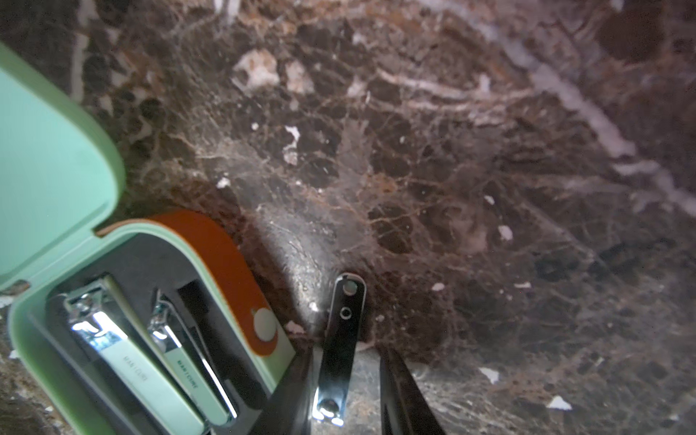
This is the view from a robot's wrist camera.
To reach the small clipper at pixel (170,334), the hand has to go left.
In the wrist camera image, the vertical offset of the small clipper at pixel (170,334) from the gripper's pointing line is 9 millimeters up.
